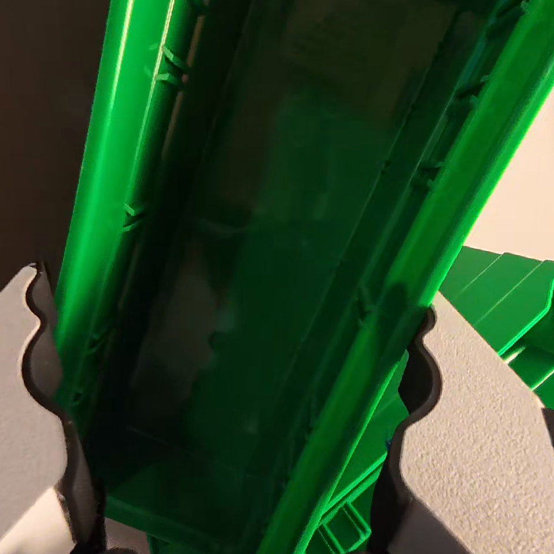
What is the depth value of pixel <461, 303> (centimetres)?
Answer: It's roughly 29.3cm from the lens.
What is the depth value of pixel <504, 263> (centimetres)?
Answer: It's roughly 29.9cm from the lens.
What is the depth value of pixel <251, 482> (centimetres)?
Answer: It's roughly 19.9cm from the lens.
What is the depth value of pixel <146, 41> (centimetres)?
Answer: It's roughly 11.9cm from the lens.
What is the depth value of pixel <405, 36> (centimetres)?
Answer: It's roughly 18.7cm from the lens.
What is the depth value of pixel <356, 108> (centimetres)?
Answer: It's roughly 19.1cm from the lens.
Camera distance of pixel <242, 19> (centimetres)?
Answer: Approximately 18.1cm.
